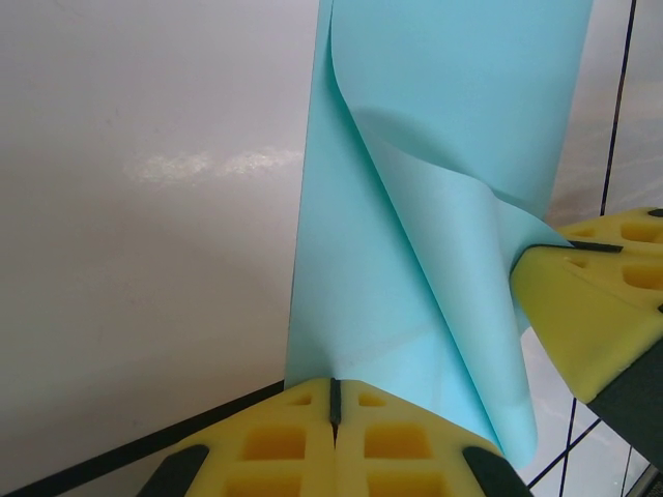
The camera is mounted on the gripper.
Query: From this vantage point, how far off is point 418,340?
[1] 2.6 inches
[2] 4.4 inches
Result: 2
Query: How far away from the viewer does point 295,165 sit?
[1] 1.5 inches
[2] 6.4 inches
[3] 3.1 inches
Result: 3
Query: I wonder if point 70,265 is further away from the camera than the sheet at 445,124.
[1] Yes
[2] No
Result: 2
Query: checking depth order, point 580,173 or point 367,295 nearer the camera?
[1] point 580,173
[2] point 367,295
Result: 2
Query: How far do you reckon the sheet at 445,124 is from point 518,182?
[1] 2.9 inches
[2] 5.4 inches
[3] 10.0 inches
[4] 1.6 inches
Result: 4
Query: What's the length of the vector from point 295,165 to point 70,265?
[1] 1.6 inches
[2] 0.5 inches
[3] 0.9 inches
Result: 1
